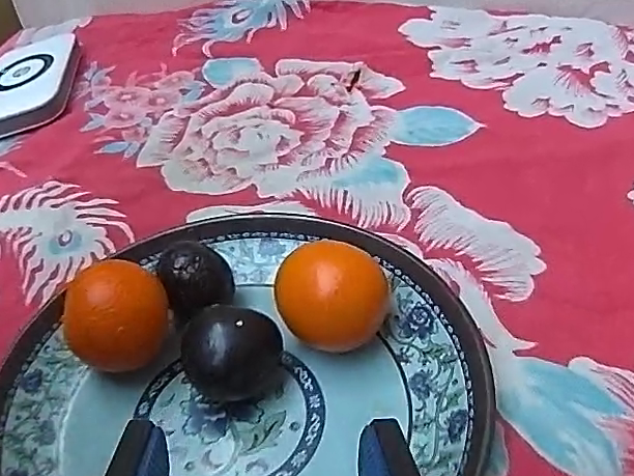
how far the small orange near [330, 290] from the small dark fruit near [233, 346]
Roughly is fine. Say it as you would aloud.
Three centimetres.
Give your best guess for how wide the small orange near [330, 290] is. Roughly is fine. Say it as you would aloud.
Three centimetres.
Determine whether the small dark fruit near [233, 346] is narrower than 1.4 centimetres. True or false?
False.
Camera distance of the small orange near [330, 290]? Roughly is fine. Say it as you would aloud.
Seventeen centimetres.
